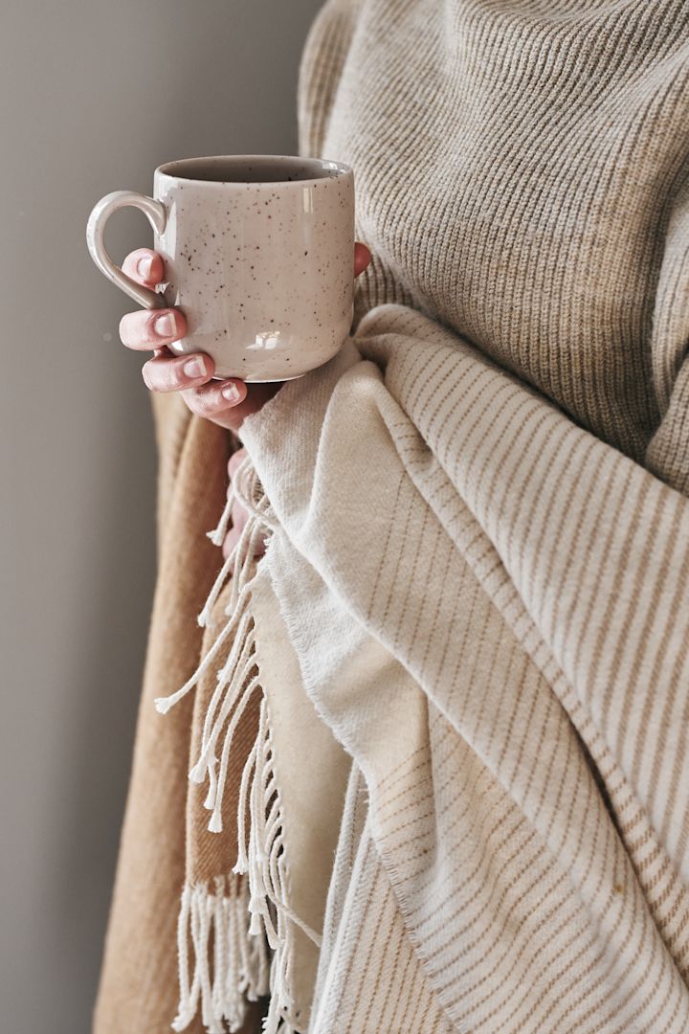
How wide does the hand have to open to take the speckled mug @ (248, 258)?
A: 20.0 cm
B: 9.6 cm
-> B
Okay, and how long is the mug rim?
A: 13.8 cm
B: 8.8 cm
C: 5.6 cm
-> B
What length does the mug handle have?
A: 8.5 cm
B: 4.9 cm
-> B
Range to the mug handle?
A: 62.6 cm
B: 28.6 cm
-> A
